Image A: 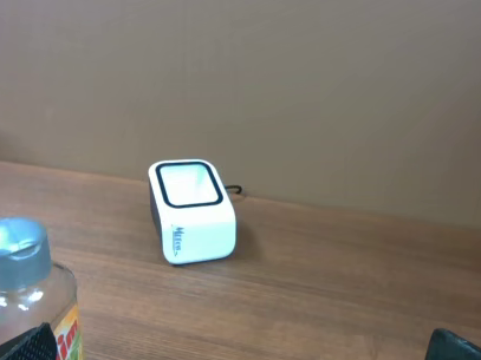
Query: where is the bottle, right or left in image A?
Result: Left
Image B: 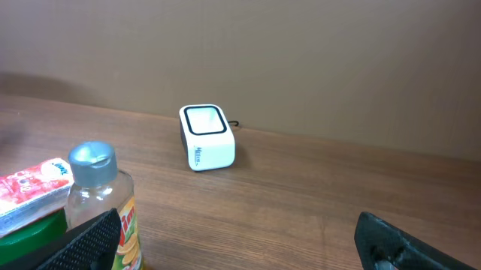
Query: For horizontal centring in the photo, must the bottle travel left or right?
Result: Right
